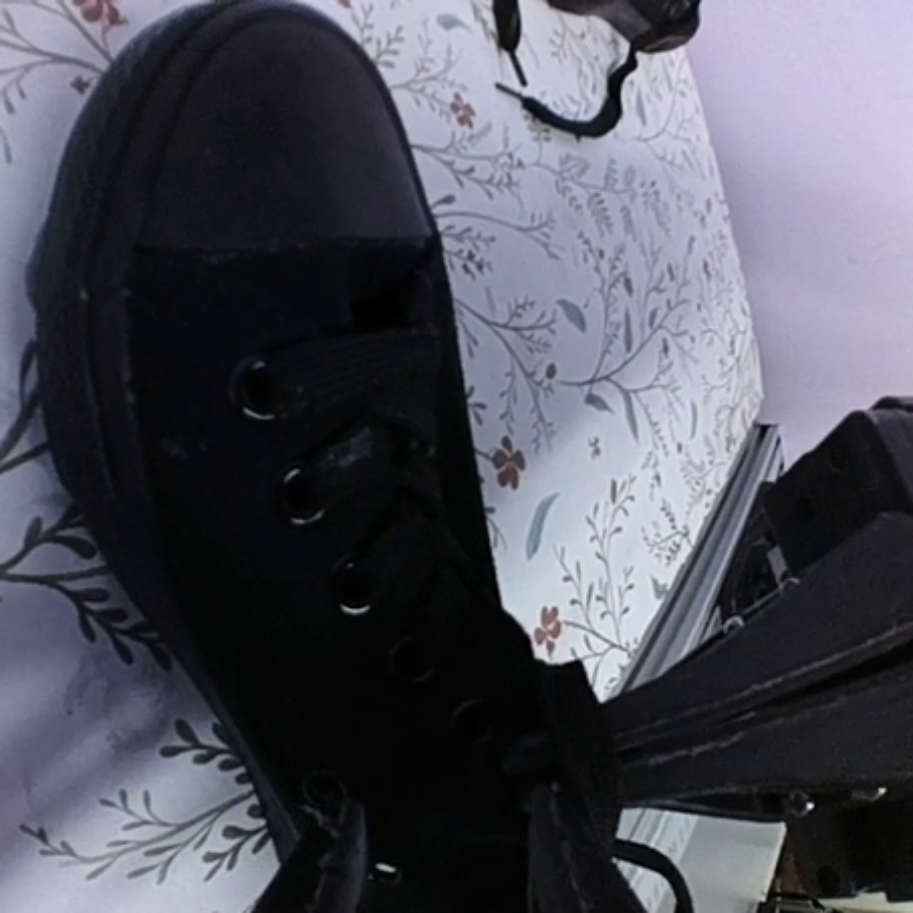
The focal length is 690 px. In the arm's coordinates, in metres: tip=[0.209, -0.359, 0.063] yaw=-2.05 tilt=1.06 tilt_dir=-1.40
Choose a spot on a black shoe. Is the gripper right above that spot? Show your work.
Black shoe: at (254, 402)
Going straight down, the gripper lands at: (383, 803)
Error right in the picture ≈ -0.023 m
Error up in the picture ≈ 0.061 m
Picture right, in the arm's axes = (cos(yaw), sin(yaw)) = (cos(-2.05), sin(-2.05)) = (-0.461, -0.887)
Picture up, in the arm's axes = (-sin(yaw), cos(yaw)) = (0.887, -0.461)
Move = error right * picture right + error up * picture up = -0.023 * (-0.461, -0.887) + 0.061 * (0.887, -0.461) = (0.065, -0.008) m
New position = tip + move = (0.209, -0.359) + (0.065, -0.008) = (0.274, -0.367) m
Distance to move = sqrt(0.065^2 + (-0.008)^2) = 0.065 m
Lined up (within 0.02 m)? 0.065 >= 0.02, so no
